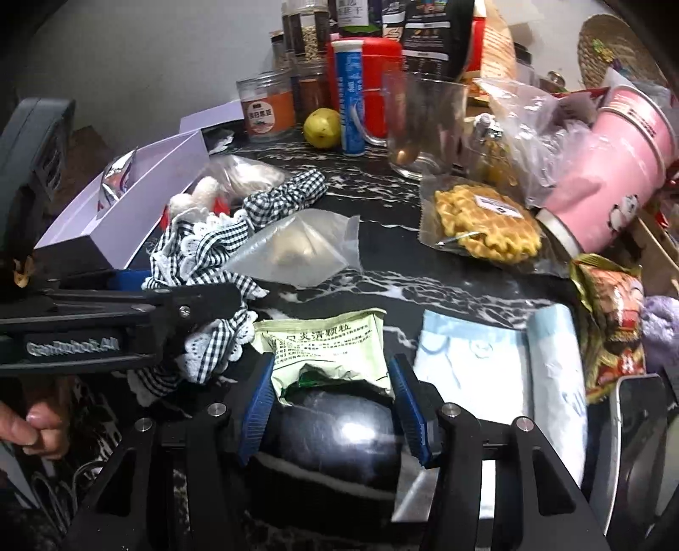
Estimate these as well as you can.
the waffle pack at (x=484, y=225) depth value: 0.156 m
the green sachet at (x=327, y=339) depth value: 0.135 m
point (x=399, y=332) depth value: 0.144 m
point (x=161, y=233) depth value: 0.228 m
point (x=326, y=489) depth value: 0.095 m
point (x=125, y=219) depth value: 0.191 m
